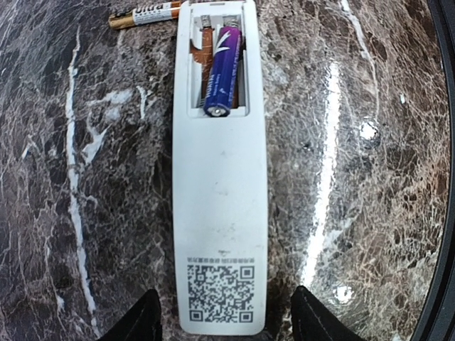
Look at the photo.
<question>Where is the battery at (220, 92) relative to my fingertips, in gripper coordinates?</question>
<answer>It's 0.3 cm left, 7.8 cm up and 2.8 cm forward in the gripper's frame.</answer>
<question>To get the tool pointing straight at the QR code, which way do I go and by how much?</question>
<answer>I'd say 0.3 cm left and 1.2 cm up.</answer>
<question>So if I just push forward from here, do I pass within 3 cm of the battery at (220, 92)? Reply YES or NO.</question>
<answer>NO</answer>
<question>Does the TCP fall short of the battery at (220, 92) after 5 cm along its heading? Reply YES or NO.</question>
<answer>NO</answer>
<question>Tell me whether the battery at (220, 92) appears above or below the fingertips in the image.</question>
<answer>In the image, the battery at (220, 92) is above the fingertips.</answer>
